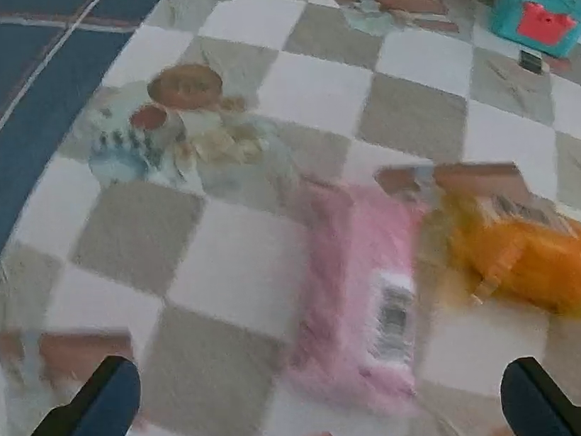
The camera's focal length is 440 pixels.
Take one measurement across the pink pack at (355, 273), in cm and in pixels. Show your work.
True size ≈ 9.8 cm
Endpoints: (350, 403), (360, 187)
Apparent size = √((360 - 350)² + (403 - 187)²) = 216 px
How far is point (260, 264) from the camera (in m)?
0.220
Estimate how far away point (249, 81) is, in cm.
26.7
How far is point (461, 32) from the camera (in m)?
0.298
